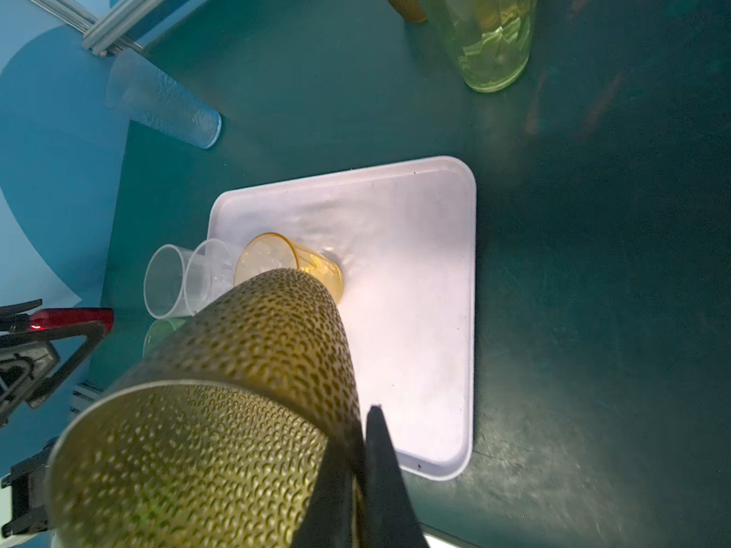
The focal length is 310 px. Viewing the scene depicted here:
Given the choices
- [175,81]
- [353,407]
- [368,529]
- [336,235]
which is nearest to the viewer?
[368,529]

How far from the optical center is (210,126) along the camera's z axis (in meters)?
0.48

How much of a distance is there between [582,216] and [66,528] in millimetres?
321

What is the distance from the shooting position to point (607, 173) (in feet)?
0.82

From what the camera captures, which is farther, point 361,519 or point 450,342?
point 450,342

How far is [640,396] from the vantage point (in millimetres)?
231

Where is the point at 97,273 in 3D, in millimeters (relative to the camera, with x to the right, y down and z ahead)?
(-583, -3, 637)

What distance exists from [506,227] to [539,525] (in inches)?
8.52

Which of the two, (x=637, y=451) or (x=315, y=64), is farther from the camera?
(x=315, y=64)

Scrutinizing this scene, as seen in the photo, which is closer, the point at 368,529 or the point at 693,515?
the point at 368,529

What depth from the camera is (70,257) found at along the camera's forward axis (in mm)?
600

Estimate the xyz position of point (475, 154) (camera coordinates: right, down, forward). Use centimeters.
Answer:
(10.5, -10.9, 29.6)

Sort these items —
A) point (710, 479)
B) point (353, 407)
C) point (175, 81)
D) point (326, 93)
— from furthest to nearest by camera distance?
point (175, 81), point (326, 93), point (710, 479), point (353, 407)

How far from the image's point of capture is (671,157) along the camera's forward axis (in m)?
0.23

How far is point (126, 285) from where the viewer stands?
58.7cm

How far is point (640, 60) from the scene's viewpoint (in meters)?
0.24

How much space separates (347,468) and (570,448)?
24.9 centimetres

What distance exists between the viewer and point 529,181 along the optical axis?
0.897 feet

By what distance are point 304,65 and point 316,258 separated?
11.37 inches

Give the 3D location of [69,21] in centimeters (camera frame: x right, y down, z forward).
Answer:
(-63.3, -50.4, 58.4)

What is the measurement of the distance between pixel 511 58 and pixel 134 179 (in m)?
0.72

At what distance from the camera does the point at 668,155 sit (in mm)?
233

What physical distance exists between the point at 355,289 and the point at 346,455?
26.8 centimetres
